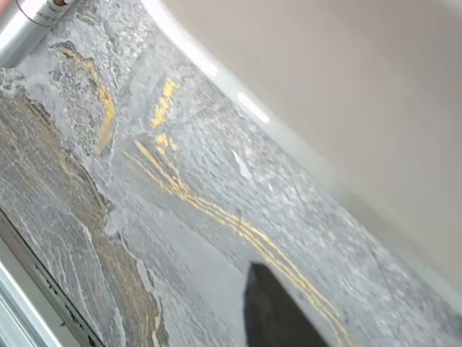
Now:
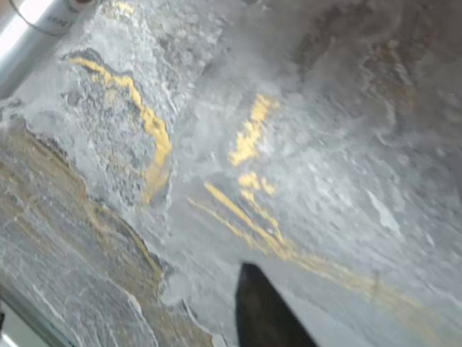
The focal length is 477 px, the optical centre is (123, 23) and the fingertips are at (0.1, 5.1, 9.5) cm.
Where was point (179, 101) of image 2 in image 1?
[121, 81]
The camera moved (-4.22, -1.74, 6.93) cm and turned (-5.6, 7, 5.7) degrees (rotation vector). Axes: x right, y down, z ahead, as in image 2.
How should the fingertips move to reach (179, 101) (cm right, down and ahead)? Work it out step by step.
In image 1: (121, 81)
Lens distortion: small
With the camera's turn undone = (121, 81) rotated by (5.6, -7, -5.7) degrees = (66, 37)
Shift in x = 66 - 179 = -113 px
Pixels from centre = 66 - 123 = -57 px
Depth = (focal length * move right - pixels from centre * move ahead) / shift = (477 * (-4.22) - (-57) * 6.93) / (-113) = (-2012.94 - (-395.01)) / (-113) = -1617.93 / (-113) = 14.3 cm
Right of the camera = (x - centre x) * depth / focal length = (179 - 123) * 14.3 / 477 = 1.7 cm
Down from the camera = (y - centre y) * depth / focal length = (101 - 23) * 14.3 / 477 = 2.3 cm
From the fingertips = (right, down, depth) - fingertips = (1.7, 2.3, 14.3) - (0.1, 5.1, 9.5) = (1.6, -2.8, 4.8) cm
Is that point where the fingertips would close? no
